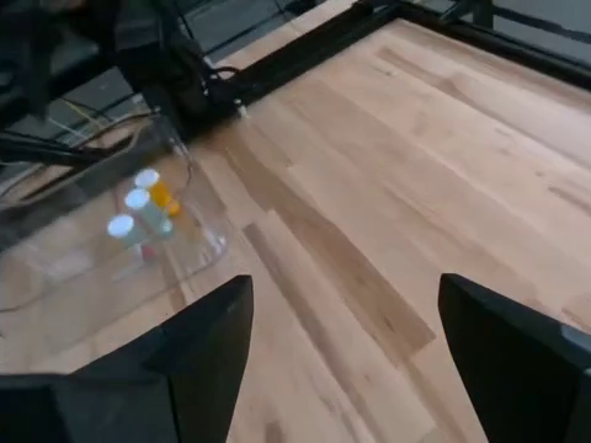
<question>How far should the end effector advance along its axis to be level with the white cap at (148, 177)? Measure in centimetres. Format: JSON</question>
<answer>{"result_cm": 36.3}</answer>
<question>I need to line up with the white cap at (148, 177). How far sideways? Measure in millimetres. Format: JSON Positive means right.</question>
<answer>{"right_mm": -207}</answer>
